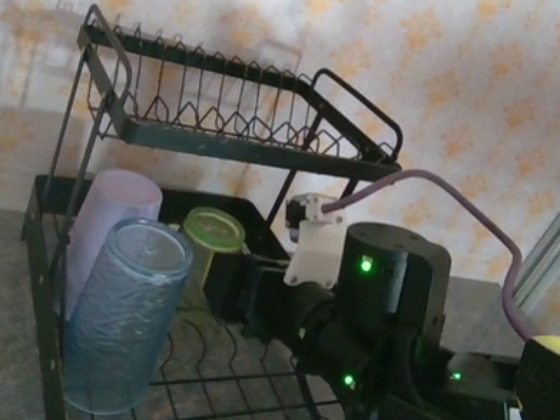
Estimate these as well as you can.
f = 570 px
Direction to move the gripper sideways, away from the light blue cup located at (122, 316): right.
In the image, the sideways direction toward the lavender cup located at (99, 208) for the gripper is left.
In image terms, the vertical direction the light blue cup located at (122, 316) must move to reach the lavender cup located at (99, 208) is up.
